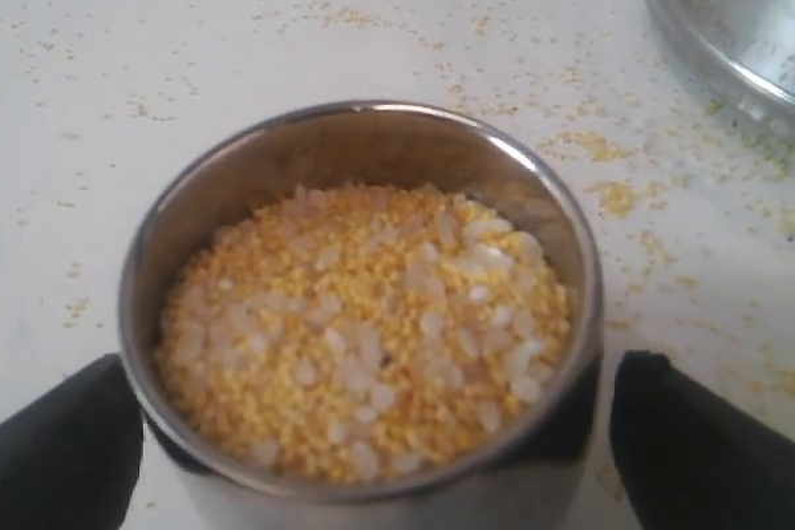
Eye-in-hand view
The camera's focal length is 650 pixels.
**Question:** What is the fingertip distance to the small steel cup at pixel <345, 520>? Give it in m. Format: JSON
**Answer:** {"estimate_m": 0.043}

